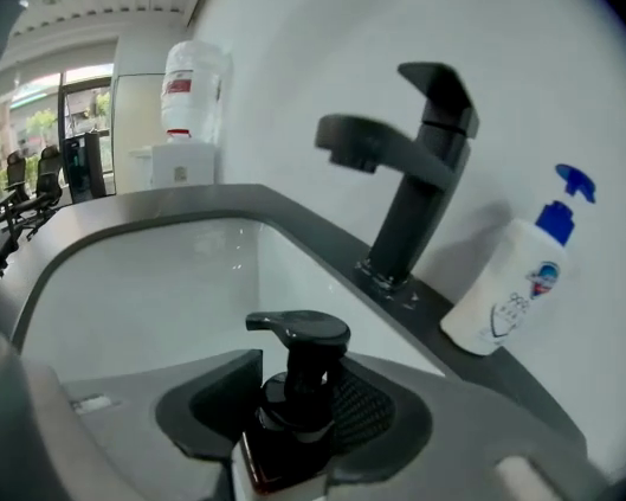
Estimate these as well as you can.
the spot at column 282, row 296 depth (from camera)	23 cm
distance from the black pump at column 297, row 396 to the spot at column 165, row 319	22 cm
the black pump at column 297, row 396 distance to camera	8 cm
